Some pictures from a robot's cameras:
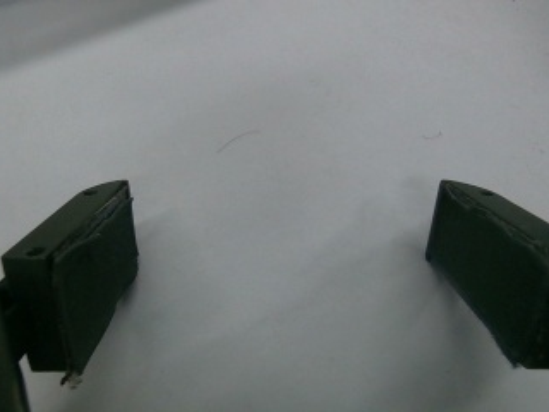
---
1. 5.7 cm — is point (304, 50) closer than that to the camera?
No.
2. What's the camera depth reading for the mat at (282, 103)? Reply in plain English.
The range from the camera to the mat at (282, 103) is 12.6 cm.
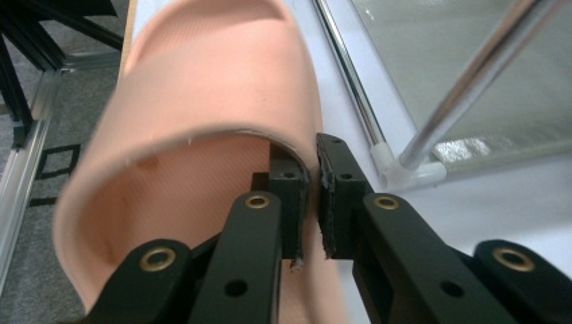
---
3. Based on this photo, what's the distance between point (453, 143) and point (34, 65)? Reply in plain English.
The Euclidean distance from point (453, 143) to point (34, 65) measures 137.4 cm.
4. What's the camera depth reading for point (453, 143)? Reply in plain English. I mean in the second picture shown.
The picture puts point (453, 143) at a depth of 17.8 cm.
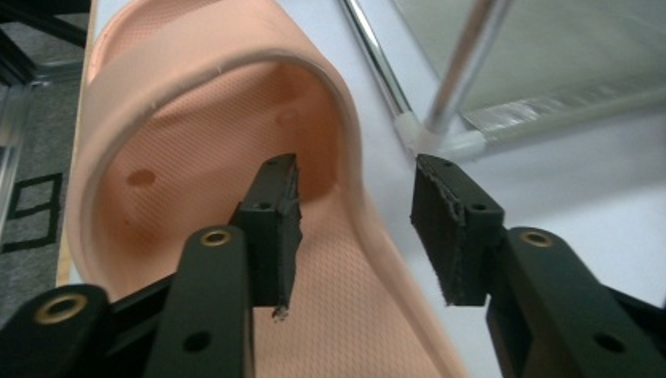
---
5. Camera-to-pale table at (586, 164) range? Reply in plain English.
The scene depth at the pale table at (586, 164) is 16.6 cm.
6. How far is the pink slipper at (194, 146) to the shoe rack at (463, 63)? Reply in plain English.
The Euclidean distance from the pink slipper at (194, 146) to the shoe rack at (463, 63) measures 11.0 cm.
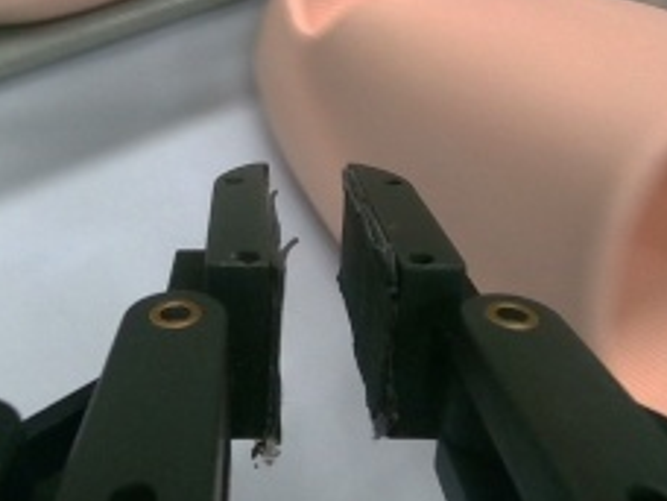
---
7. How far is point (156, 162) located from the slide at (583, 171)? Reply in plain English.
Measured in 3D, the distance from point (156, 162) to the slide at (583, 171) is 11.4 cm.
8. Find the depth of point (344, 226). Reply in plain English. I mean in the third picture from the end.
From where the picture was taken, point (344, 226) is about 8.4 cm away.
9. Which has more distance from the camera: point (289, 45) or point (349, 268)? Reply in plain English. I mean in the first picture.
Seen from the camera, of point (349, 268) and point (289, 45) the further one is point (289, 45).
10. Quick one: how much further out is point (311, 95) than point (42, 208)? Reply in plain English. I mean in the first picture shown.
The depth of point (311, 95) minus the depth of point (42, 208) comes out to 2.2 cm.
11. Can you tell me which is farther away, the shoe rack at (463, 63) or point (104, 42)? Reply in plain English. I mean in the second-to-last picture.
Seen from the camera, of the shoe rack at (463, 63) and point (104, 42) the further one is point (104, 42).
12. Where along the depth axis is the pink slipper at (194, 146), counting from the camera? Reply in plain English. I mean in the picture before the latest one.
The scene depth at the pink slipper at (194, 146) is 14.9 cm.
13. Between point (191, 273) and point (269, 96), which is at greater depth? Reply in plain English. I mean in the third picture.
Of point (191, 273) and point (269, 96), the camera is farther from point (269, 96).
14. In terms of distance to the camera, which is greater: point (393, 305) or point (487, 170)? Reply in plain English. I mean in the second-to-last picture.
Of the two, point (393, 305) and point (487, 170), the farther is point (487, 170).
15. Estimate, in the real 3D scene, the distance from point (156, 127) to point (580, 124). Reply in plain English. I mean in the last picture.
Between point (156, 127) and point (580, 124), the distance is 11.8 cm.
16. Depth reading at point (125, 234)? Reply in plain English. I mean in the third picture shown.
From where the picture was taken, point (125, 234) is about 12.5 cm away.
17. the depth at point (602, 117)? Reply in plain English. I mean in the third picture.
The depth of point (602, 117) is 17.7 cm.
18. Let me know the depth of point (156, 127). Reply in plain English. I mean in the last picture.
Relative to the camera, point (156, 127) sits at a depth of 18.1 cm.
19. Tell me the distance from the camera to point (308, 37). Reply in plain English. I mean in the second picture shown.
The distance from the camera to point (308, 37) is 22.6 cm.
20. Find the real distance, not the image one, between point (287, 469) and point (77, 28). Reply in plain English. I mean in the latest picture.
The real-world distance between point (287, 469) and point (77, 28) is approximately 14.2 cm.
